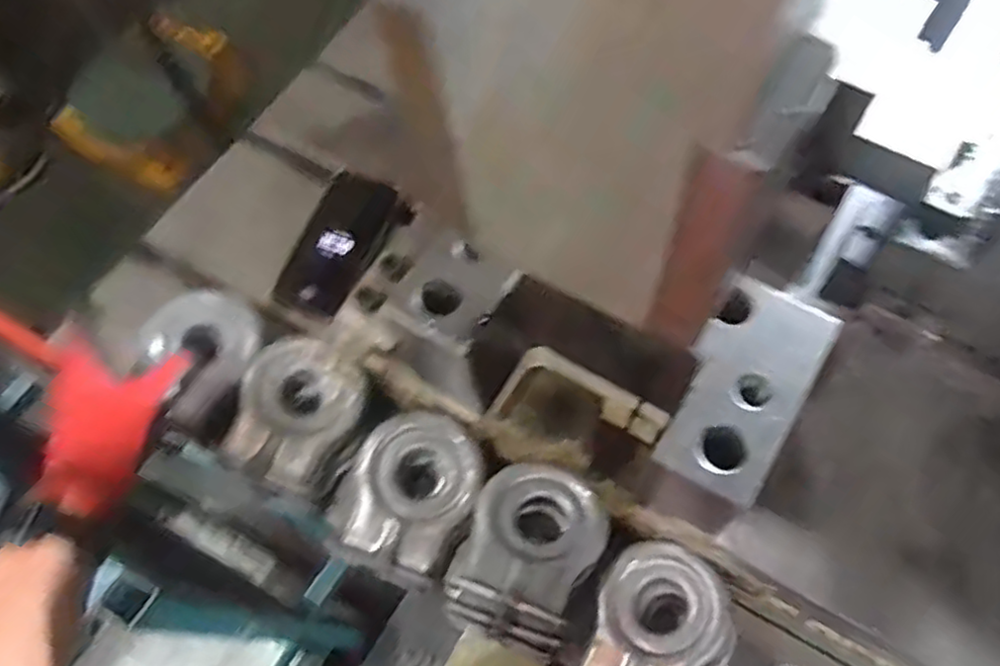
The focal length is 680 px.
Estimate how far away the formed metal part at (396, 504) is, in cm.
53.4
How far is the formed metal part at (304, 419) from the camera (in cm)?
55.2
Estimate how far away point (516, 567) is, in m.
0.47
